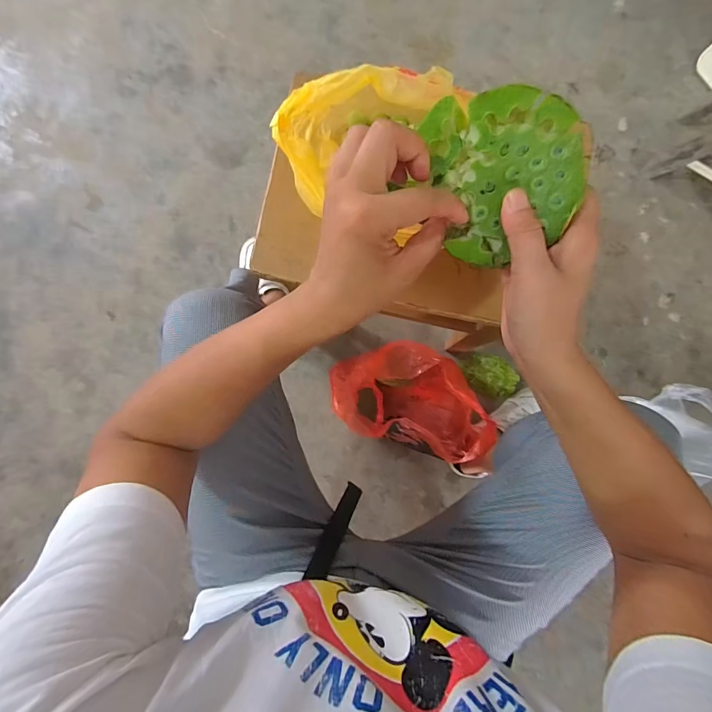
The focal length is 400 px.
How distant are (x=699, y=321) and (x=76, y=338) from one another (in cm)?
128.8

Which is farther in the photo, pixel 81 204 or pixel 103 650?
pixel 81 204

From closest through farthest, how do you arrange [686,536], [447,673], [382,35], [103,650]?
[103,650] → [447,673] → [686,536] → [382,35]

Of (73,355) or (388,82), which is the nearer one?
(388,82)

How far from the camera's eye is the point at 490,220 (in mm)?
258

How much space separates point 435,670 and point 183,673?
147 millimetres

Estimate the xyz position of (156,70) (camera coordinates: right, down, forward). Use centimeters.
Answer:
(-44.5, -64.4, 88.1)

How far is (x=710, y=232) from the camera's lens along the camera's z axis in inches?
29.65

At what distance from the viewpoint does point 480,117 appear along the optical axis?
0.751 ft

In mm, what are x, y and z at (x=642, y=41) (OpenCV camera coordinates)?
(607, -668, 788)

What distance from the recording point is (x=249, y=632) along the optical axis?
0.244 metres

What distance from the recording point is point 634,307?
764 mm

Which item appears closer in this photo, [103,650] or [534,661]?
[103,650]

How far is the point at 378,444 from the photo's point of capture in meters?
0.792

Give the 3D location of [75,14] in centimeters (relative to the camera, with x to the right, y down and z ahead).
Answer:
(-64.3, -78.9, 90.6)

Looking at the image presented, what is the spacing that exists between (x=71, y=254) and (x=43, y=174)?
0.664 feet

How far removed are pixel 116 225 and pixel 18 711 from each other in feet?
2.982

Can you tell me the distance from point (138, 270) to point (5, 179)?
38.1 centimetres

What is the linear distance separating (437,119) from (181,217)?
0.770 metres

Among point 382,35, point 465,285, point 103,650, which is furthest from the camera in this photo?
point 382,35

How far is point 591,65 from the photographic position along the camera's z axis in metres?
0.788

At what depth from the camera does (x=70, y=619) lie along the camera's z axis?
201 mm

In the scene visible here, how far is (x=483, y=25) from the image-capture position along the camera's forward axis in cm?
80.7
